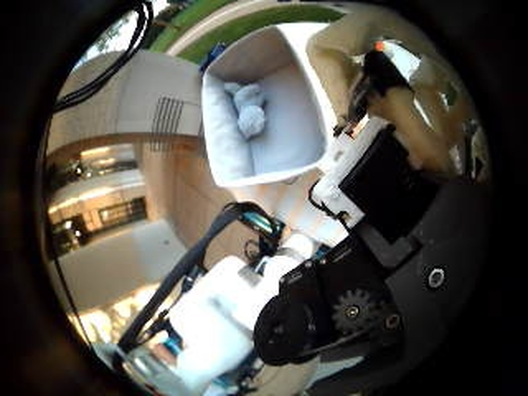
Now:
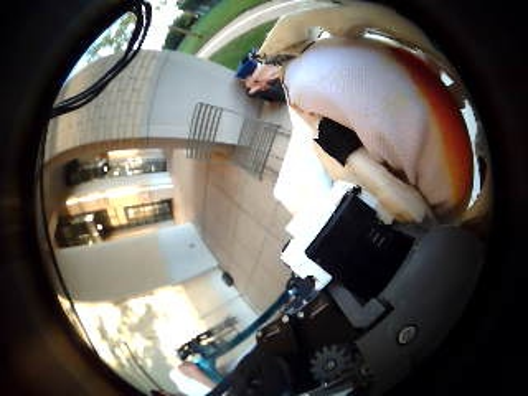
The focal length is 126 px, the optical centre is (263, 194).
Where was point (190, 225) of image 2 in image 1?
[163, 221]
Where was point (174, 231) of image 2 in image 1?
[148, 230]
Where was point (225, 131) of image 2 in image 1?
[186, 123]
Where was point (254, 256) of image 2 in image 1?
[225, 245]
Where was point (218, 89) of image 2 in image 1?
[182, 84]
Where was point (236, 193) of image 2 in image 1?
[203, 185]
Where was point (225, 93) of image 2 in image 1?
[188, 86]
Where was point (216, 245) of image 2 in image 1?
[189, 239]
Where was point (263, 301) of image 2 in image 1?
hidden
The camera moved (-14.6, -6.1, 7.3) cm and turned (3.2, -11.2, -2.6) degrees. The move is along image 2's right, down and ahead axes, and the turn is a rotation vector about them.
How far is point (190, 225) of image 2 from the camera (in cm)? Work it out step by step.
Match in image 1: (163, 221)
Lens distortion: too large to triangulate
Depth by eye ≈ 377.7 cm
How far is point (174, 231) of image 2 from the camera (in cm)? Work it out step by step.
Match in image 1: (148, 230)
Lens distortion: too large to triangulate
Depth by eye ≈ 334.1 cm
